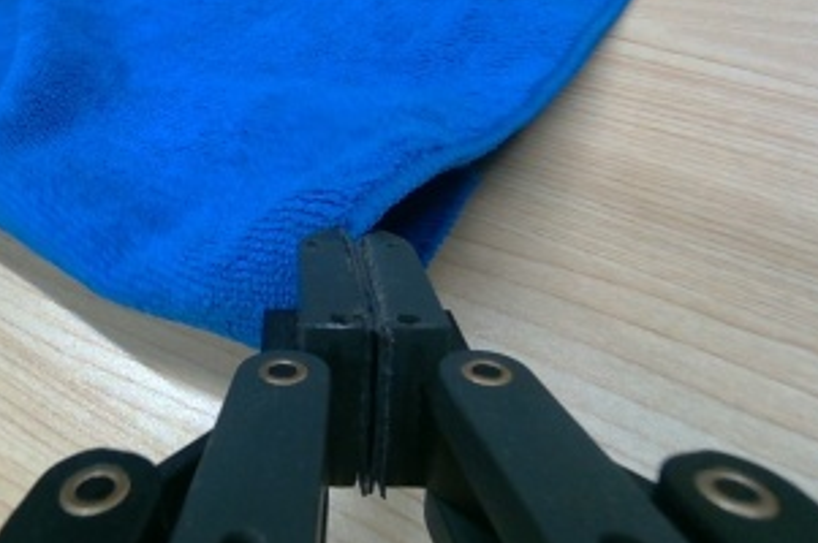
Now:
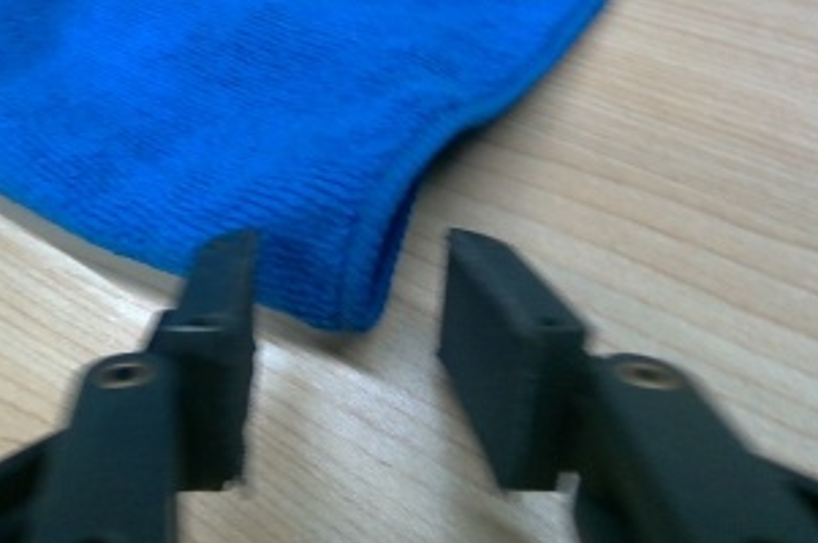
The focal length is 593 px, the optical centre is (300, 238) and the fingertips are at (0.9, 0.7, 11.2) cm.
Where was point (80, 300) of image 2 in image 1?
[100, 412]
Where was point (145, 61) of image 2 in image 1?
[159, 150]
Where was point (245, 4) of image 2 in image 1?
[251, 97]
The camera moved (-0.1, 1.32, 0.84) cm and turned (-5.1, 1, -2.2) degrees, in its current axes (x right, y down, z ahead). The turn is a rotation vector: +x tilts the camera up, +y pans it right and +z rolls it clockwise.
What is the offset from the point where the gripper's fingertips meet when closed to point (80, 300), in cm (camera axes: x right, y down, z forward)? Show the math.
Same point in image 1: (100, 412)
Lens distortion: small
Corrected for the turn = (100, 412) rotated by (5.1, -1, 2.2) degrees = (87, 349)
Disparity in y = 349 - 300 = 49 px
Pixels from centre = 349 - 238 = 111 px
Depth = (focal length * move down - pixels from centre * move ahead) / disparity = (593 * 1.32 - 111 * 0.84) / 49 = (782.76 - 93.24) / 49 = 689.52 / 49 = 14.1 cm
Right of the camera = (x - centre x) * depth / focal length = (80 - 300) * 14.1 / 593 = -5.2 cm
Down from the camera = (y - centre y) * depth / focal length = (300 - 238) * 14.1 / 593 = 1.5 cm
From the fingertips = (right, down, depth) - fingertips = (-5.2, 1.5, 14.1) - (0.9, 0.7, 11.2) = (-6.1, 0.8, 2.9) cm
Would the fingertips close on that exact spot? no
